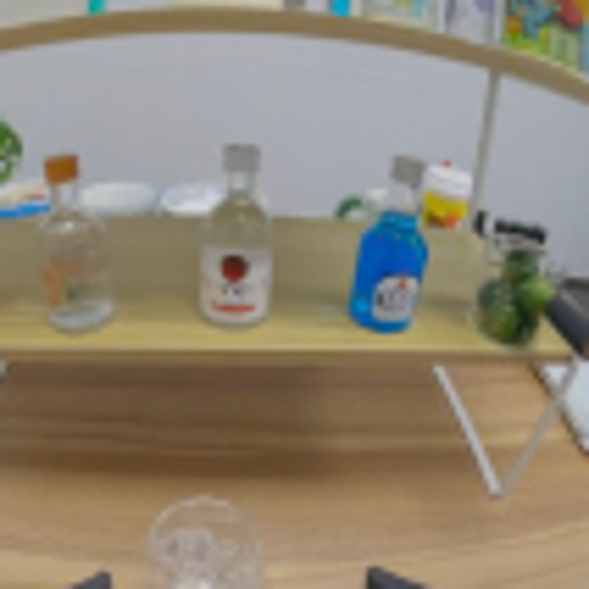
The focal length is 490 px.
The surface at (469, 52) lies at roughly 19.0 cm from the camera.
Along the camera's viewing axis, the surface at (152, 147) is 193.4 cm out.
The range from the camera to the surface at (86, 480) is 34.3 cm.
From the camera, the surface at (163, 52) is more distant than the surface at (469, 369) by 120.9 cm.
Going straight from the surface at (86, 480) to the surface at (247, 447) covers 14.0 cm.
